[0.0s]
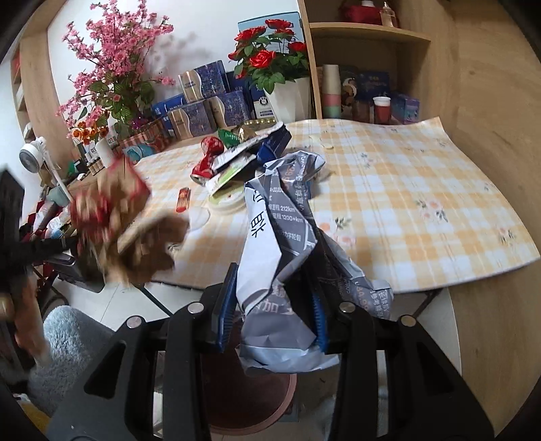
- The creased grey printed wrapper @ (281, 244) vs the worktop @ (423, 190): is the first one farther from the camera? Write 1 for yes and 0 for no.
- 0
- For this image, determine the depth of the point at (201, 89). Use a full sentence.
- The distance between the lens and the point at (201, 89) is 0.774 meters.
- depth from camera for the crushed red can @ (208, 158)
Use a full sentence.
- Relative to the camera, the crushed red can @ (208, 158) sits at a depth of 0.401 meters.
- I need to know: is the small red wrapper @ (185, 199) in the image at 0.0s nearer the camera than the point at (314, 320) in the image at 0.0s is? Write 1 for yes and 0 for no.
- 0
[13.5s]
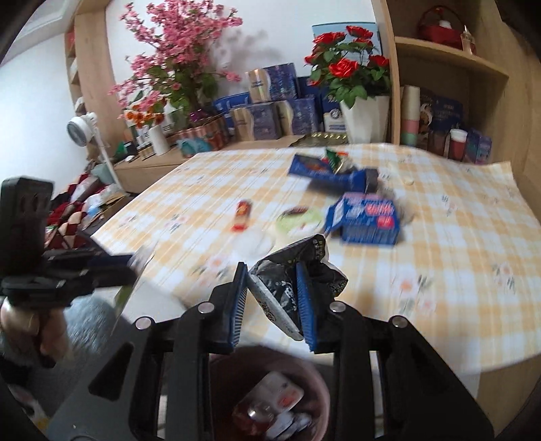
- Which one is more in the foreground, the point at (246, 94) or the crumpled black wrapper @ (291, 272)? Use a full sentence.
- In the depth comparison of the point at (246, 94) and the crumpled black wrapper @ (291, 272), the closer one is the crumpled black wrapper @ (291, 272).
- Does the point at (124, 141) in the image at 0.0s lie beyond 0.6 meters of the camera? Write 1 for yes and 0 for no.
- 1
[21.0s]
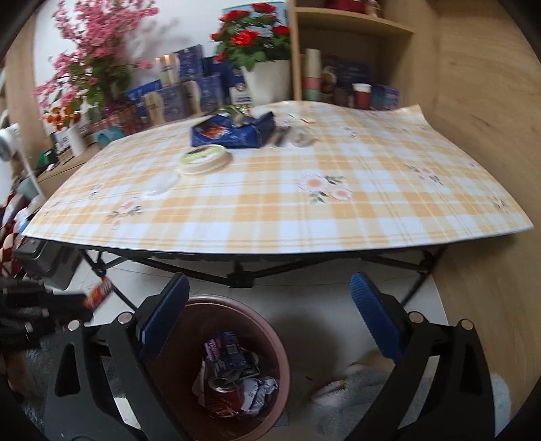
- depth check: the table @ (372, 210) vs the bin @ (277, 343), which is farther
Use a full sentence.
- As for the table @ (372, 210) and the bin @ (277, 343), the farther away is the bin.
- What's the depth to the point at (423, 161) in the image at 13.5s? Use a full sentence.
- Measured from the camera, the point at (423, 161) in the image at 13.5s is 0.450 meters away.
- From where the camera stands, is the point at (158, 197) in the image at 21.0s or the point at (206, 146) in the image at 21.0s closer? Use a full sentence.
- Between the point at (158, 197) in the image at 21.0s and the point at (206, 146) in the image at 21.0s, the lens is nearest to the point at (158, 197) in the image at 21.0s.
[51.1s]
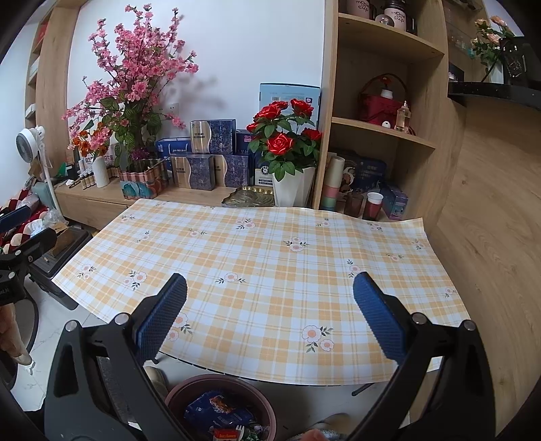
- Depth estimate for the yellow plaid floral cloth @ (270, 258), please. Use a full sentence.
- The estimated depth of the yellow plaid floral cloth @ (270, 258) from the camera is 0.544 meters.
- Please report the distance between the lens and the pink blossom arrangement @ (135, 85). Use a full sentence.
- The pink blossom arrangement @ (135, 85) is at a depth of 0.648 meters.
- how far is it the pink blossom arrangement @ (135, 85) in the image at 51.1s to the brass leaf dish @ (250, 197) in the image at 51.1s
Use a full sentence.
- The vector from the pink blossom arrangement @ (135, 85) in the image at 51.1s to the brass leaf dish @ (250, 197) in the image at 51.1s has a length of 0.770 meters.
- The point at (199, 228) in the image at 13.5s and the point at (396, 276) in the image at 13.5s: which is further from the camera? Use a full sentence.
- Of the pair the point at (199, 228) in the image at 13.5s and the point at (396, 276) in the image at 13.5s, the one farther out is the point at (199, 228) in the image at 13.5s.
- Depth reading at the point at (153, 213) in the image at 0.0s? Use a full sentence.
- The point at (153, 213) in the image at 0.0s sits 0.415 meters from the camera.
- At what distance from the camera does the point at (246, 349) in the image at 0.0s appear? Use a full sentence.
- The image puts the point at (246, 349) in the image at 0.0s at a depth of 0.075 meters.
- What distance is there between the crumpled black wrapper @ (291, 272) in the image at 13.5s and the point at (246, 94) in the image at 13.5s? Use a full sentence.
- The direct distance between the crumpled black wrapper @ (291, 272) in the image at 13.5s and the point at (246, 94) in the image at 13.5s works out to 1.021 meters.
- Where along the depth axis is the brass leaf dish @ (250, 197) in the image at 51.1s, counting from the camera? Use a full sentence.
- The z-distance from the camera to the brass leaf dish @ (250, 197) in the image at 51.1s is 0.908 meters.
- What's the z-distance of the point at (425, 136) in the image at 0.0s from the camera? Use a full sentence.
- The point at (425, 136) in the image at 0.0s has a depth from the camera of 0.496 meters.
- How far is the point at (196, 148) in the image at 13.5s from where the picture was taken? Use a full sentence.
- From the lens, the point at (196, 148) in the image at 13.5s is about 0.867 meters away.
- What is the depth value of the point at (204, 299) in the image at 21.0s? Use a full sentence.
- Measured from the camera, the point at (204, 299) in the image at 21.0s is 0.315 meters away.
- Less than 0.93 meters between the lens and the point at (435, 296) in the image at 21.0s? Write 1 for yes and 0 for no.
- 1
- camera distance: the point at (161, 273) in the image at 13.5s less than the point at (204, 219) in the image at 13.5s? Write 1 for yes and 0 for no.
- 1
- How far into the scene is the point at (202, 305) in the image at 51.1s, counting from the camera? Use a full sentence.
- The depth at the point at (202, 305) in the image at 51.1s is 0.400 meters.
